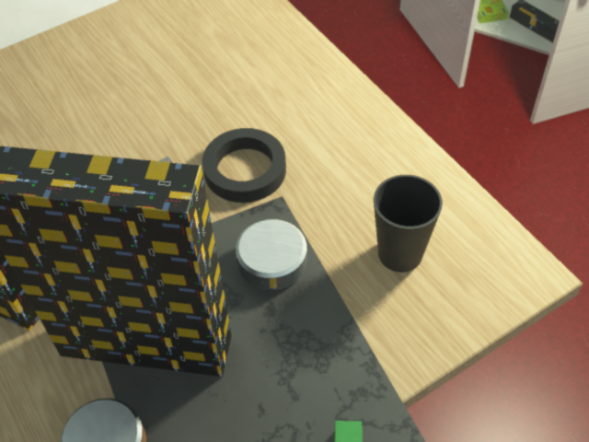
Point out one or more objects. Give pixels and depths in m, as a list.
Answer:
- cup [406, 210]: 0.982 m
- box [116, 258]: 0.741 m

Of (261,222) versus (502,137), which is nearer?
(261,222)

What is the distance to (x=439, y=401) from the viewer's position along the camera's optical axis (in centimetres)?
167.5

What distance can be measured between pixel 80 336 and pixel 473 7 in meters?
1.452

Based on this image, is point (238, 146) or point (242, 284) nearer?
point (242, 284)

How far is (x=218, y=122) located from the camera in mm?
1145

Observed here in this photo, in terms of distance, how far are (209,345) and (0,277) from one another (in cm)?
23.3

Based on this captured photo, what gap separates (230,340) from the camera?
3.076 feet

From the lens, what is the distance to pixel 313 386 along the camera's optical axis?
0.903m

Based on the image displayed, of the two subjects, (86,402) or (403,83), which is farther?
(403,83)

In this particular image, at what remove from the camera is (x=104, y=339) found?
87.9 centimetres

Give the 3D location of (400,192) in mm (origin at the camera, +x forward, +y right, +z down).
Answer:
(961, 125, -33)

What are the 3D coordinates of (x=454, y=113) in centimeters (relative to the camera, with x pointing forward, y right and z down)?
(215.7, 42.3, -28.4)

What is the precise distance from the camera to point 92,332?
0.871 m

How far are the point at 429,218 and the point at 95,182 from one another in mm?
426

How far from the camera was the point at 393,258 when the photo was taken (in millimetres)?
963

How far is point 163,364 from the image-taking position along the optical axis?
0.908 meters

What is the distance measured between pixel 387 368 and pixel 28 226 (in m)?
0.423
